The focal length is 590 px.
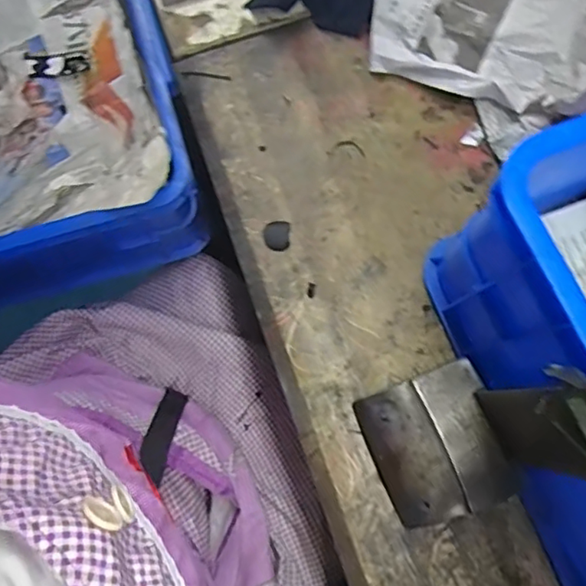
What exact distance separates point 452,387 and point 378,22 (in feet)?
1.066

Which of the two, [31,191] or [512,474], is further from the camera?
[31,191]

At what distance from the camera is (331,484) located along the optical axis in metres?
0.471

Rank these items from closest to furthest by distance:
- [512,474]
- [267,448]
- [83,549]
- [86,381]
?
[83,549]
[512,474]
[86,381]
[267,448]

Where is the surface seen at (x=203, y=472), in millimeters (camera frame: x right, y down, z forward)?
(-78, 155, 526)

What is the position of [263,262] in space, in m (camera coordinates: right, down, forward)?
(-0.025, -0.026, 0.496)

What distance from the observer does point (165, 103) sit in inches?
20.49

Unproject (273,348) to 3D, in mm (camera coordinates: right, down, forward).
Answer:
(-16, 44, 486)

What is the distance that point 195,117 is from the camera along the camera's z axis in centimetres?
51.9

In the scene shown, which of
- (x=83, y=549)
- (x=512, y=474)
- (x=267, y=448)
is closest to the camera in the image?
(x=83, y=549)

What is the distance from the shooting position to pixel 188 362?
25.50 inches

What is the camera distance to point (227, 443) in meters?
0.607

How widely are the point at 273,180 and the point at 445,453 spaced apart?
25.9cm

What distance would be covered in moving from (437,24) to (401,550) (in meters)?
0.433

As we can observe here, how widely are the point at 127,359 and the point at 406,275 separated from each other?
1.048ft

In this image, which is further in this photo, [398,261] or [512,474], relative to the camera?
[398,261]

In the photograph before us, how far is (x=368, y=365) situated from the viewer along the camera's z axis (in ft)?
1.591

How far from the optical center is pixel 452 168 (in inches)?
20.42

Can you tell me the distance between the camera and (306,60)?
530mm

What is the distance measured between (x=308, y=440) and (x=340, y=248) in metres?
0.159

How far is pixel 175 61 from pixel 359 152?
192 millimetres

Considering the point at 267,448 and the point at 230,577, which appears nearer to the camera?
the point at 230,577

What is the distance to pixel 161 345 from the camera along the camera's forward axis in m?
0.638
